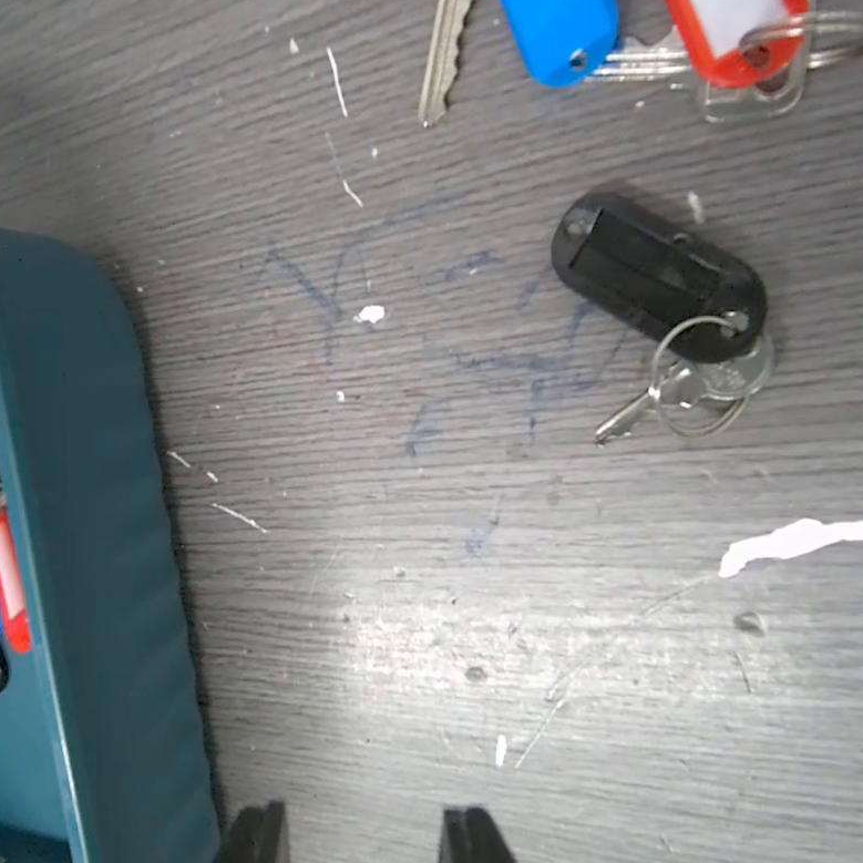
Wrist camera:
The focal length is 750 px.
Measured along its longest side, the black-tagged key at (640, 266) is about 49 millimeters.
